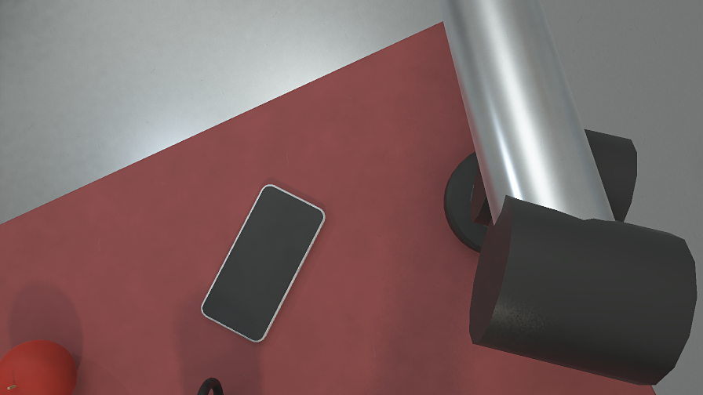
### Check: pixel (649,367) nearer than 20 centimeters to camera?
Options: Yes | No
No

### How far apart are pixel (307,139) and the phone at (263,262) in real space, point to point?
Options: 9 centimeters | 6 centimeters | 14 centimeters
14 centimeters

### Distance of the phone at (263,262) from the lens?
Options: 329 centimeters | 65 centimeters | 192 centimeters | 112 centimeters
65 centimeters

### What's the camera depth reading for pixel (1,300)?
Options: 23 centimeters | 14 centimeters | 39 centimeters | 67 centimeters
67 centimeters

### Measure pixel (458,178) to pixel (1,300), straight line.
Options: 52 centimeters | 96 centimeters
52 centimeters

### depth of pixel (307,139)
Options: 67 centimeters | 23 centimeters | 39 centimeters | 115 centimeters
67 centimeters

